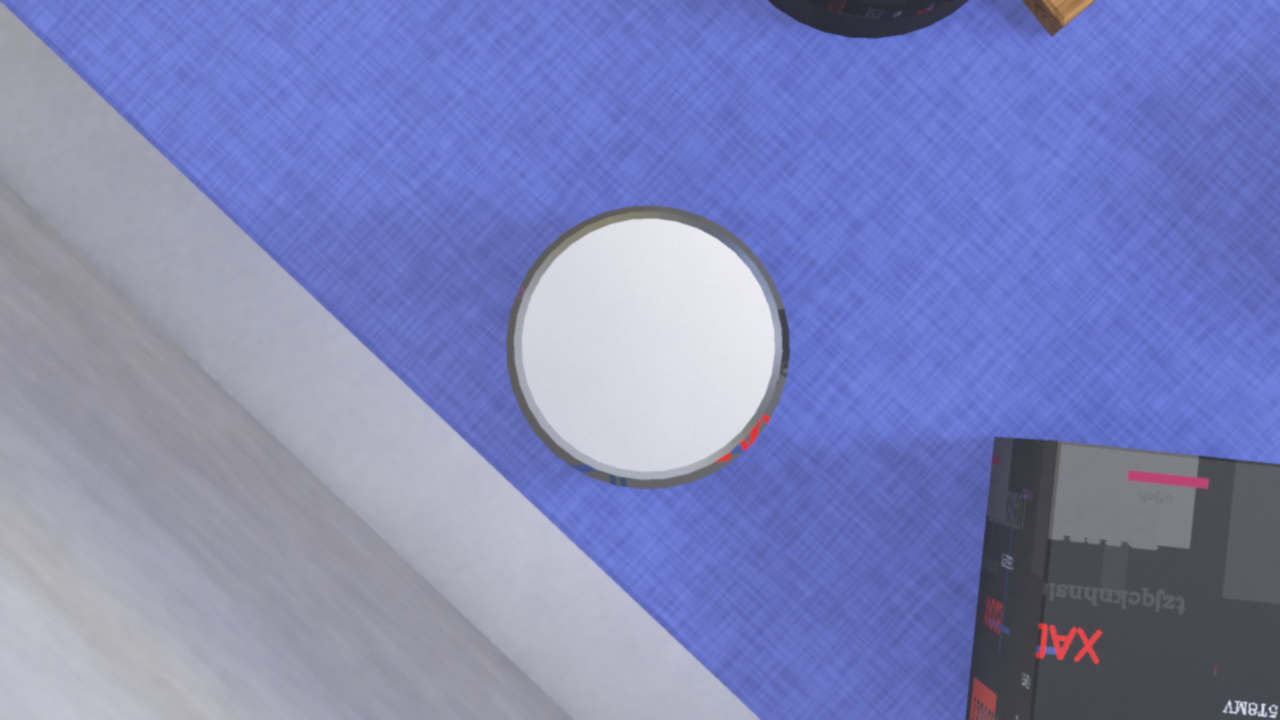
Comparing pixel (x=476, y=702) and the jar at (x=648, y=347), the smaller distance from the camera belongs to the jar at (x=648, y=347).
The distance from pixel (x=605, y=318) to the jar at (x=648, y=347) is 1.3 cm.
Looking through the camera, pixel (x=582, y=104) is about 77.0 cm away.
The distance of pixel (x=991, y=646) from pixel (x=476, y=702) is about 56.2 cm.
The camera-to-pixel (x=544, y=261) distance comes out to 66.1 cm.
